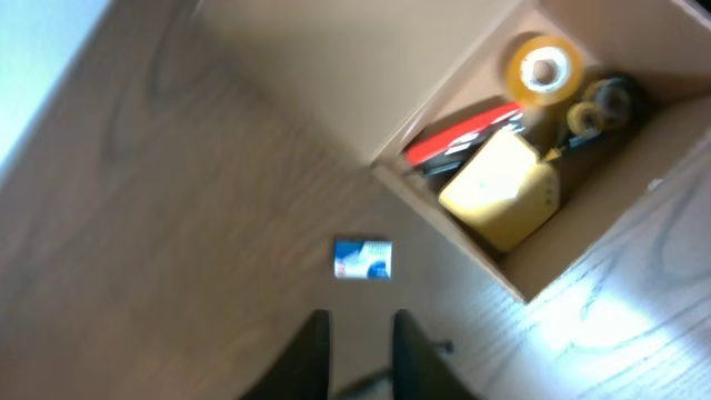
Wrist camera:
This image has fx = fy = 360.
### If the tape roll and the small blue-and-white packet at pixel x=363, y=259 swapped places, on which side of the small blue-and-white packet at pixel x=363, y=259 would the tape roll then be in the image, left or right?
left

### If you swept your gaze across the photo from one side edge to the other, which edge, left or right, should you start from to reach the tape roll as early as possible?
right

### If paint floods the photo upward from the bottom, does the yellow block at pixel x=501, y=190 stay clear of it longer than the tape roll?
no

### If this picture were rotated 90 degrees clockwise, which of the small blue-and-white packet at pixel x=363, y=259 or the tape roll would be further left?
the small blue-and-white packet

